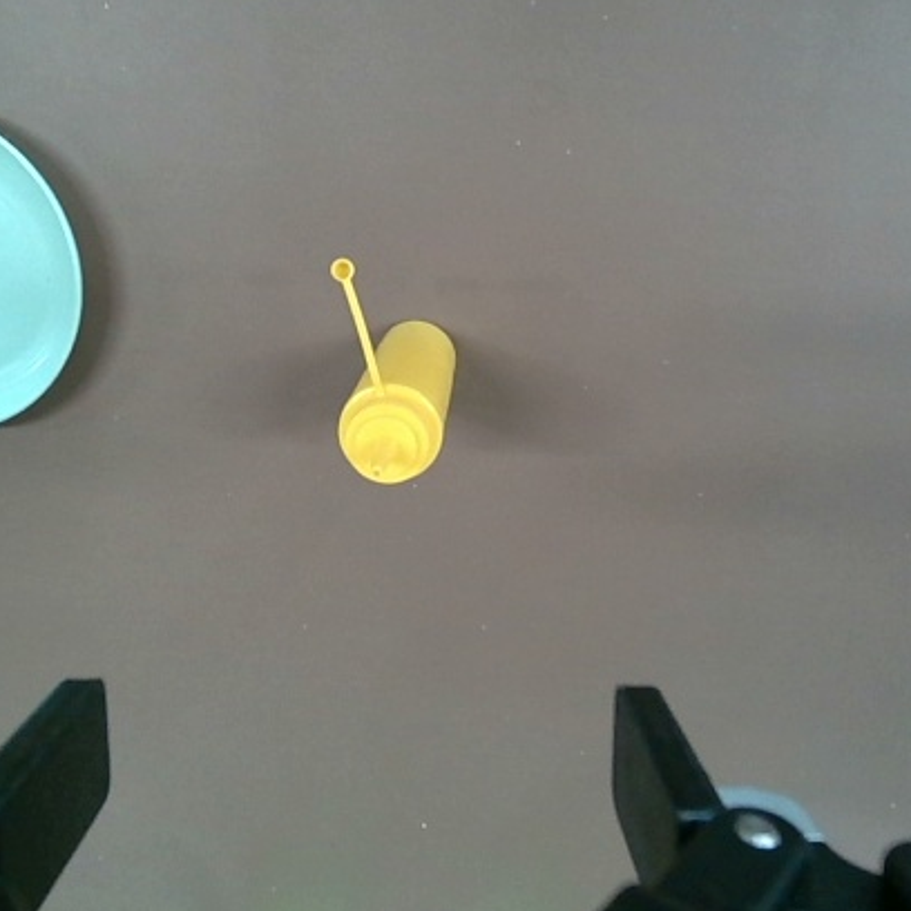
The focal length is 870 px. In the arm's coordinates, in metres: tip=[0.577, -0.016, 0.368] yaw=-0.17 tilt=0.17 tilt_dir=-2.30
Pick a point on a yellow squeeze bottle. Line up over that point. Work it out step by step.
Yellow squeeze bottle: at (391, 418)
Going straight down, the gripper lands at: (452, 340)
Error right in the image ~ -0.021 m
Error up in the image ~ -0.010 m
Image right, in the arm's axes = (cos(yaw), sin(yaw)) = (cos(-0.17), sin(-0.17)) = (0.986, -0.169)
Image up, in the arm's axes = (-sin(yaw), cos(yaw)) = (0.169, 0.986)
Move = error right * image right + error up * image up = -0.021 * (0.986, -0.169) + (-0.010) * (0.169, 0.986) = (-0.022, -0.006) m
New position = tip + move = (0.577, -0.016) + (-0.022, -0.006) = (0.555, -0.022) m
Distance to move = sqrt((-0.022)**2 + (-0.006)**2) = 0.023 m
Lined up to begin with (within 0.02 m)? 0.023 >= 0.02, so no
